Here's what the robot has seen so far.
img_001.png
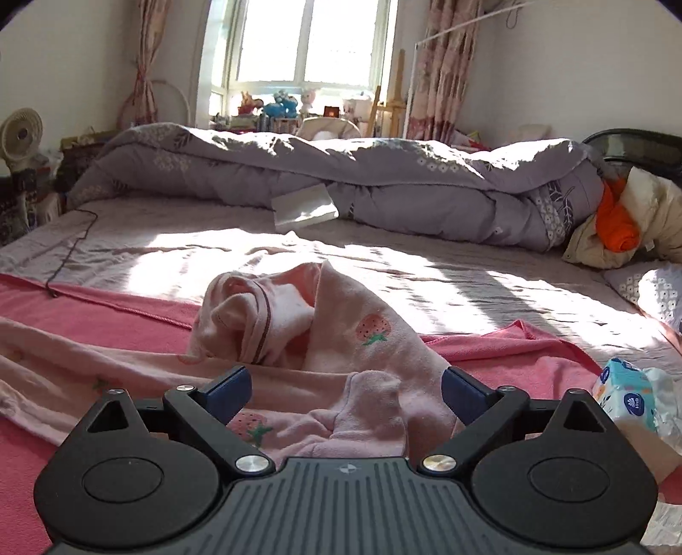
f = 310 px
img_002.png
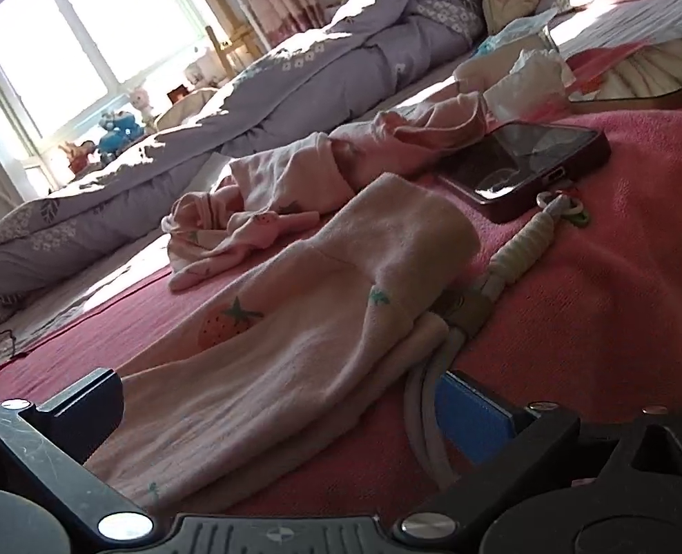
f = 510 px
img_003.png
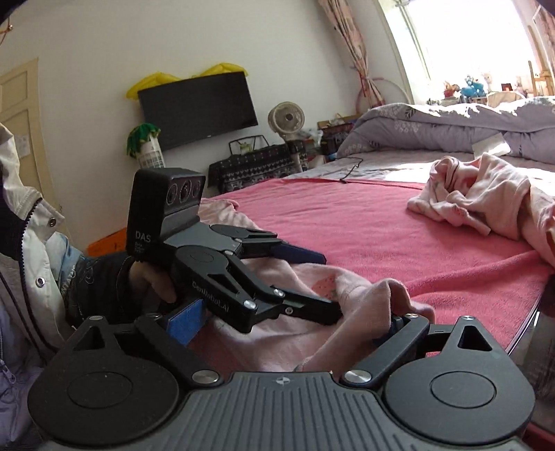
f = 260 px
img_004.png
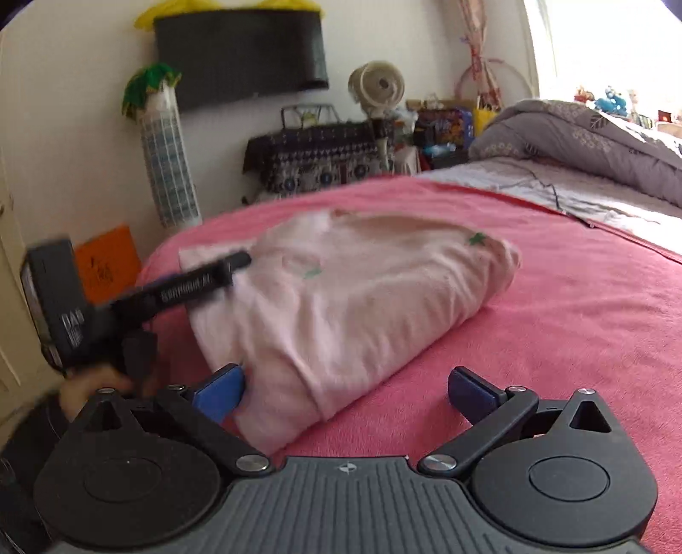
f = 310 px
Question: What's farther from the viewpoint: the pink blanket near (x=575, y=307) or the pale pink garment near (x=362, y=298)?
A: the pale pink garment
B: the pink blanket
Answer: B

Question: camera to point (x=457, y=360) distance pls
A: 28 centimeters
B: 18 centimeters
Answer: B

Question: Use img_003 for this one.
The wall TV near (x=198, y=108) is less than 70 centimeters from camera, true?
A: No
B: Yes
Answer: A

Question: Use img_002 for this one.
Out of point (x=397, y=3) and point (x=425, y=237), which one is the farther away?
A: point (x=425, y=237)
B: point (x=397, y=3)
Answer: B

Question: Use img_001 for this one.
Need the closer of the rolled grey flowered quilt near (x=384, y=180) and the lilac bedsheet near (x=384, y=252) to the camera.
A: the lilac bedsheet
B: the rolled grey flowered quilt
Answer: A

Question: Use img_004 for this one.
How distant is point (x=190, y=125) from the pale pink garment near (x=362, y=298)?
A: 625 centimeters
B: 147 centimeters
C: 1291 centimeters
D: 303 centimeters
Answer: B

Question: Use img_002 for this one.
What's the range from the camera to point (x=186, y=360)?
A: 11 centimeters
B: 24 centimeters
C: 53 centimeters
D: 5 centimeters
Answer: B

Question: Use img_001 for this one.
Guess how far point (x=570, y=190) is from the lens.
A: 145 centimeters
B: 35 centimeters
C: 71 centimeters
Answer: C

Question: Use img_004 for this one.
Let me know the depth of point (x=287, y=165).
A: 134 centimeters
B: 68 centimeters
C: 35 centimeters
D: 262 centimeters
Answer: A

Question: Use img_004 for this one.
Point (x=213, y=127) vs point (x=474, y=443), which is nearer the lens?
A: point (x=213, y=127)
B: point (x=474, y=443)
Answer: B

